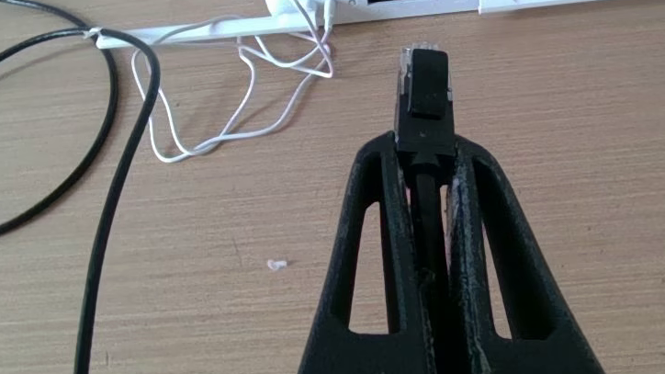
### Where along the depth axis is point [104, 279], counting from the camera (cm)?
Around 35.1 centimetres

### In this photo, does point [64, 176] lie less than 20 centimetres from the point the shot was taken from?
No

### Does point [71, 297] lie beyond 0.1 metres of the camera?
Yes

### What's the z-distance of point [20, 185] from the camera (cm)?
Around 39.6 centimetres

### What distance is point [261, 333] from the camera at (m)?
Around 0.317 metres

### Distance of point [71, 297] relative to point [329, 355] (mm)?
Around 307 millimetres

